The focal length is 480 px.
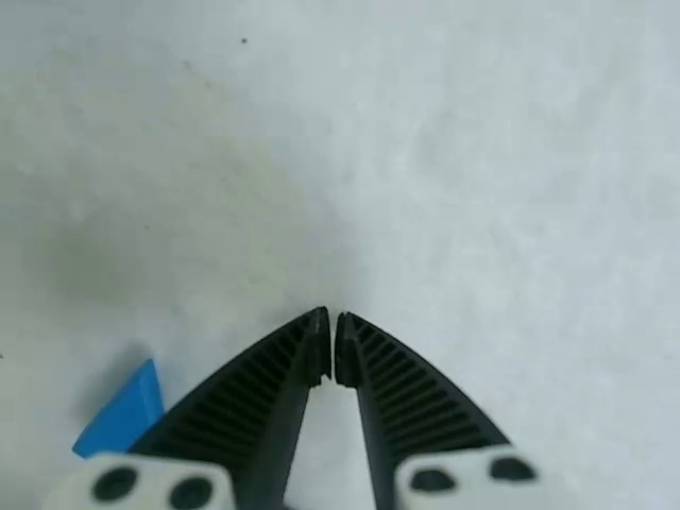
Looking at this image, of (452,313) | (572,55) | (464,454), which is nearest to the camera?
(464,454)

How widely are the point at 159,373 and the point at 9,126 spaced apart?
7.0cm

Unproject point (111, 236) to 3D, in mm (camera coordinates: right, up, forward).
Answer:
(-59, 5, 117)

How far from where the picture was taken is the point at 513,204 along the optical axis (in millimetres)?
109

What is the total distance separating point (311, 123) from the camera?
0.105 m

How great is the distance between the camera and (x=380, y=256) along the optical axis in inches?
4.53

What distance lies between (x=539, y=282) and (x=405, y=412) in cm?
4.9

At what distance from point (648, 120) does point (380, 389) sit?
0.079m

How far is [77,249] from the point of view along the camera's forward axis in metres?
0.119

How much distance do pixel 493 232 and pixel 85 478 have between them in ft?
0.300

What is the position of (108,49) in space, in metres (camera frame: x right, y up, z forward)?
(-0.051, 0.044, 0.102)

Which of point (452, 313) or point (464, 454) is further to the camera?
point (452, 313)

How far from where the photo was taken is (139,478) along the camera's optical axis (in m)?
0.072

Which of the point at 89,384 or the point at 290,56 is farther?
the point at 89,384

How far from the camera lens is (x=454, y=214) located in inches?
4.35

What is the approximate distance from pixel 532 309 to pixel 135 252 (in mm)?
99

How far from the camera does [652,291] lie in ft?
0.377

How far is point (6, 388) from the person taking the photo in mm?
136

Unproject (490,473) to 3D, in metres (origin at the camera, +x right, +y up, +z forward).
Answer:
(0.021, -0.034, 0.074)

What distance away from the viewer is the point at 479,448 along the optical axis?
0.080 metres

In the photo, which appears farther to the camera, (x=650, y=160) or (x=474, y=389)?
(x=474, y=389)

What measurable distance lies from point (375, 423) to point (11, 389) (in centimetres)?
11.3

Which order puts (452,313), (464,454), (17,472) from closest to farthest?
(464,454), (452,313), (17,472)
